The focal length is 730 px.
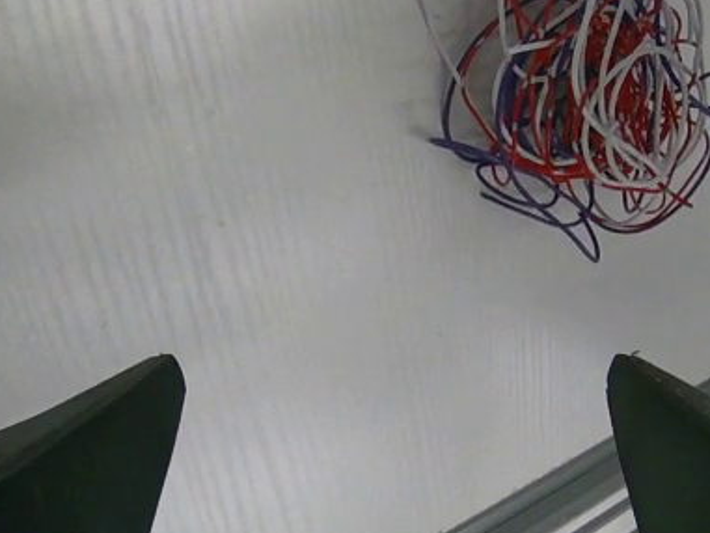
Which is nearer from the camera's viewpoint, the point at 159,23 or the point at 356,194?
the point at 159,23

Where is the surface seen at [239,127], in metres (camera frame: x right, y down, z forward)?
(-0.035, -0.042, 0.228)

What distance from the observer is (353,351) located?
27.6cm

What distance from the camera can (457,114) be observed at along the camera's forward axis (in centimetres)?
26.8

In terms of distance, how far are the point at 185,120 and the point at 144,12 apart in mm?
31

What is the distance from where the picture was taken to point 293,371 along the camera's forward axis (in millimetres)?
265

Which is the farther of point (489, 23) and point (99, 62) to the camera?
point (489, 23)

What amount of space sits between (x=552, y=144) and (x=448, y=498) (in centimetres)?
16.9

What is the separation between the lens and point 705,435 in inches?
3.93

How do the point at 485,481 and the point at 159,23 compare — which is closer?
the point at 159,23

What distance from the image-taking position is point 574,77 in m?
0.230

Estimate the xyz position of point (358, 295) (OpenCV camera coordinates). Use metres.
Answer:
(0.002, 0.011, 0.270)

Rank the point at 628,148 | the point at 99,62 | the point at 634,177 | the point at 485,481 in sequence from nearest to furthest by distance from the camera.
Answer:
1. the point at 99,62
2. the point at 628,148
3. the point at 634,177
4. the point at 485,481

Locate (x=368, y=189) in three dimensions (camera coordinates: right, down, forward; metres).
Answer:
(0.005, -0.027, 0.258)

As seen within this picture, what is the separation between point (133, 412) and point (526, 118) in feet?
0.561

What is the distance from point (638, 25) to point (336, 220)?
0.123 meters

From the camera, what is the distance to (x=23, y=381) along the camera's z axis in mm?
219

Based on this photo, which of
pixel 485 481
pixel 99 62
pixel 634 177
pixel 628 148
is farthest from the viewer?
pixel 485 481

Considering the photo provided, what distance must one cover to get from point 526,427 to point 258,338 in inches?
6.02

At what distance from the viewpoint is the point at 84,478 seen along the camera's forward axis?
107 mm

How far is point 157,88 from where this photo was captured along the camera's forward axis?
0.213m

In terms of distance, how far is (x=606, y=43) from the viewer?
9.33 inches

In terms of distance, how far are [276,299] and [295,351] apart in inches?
0.87
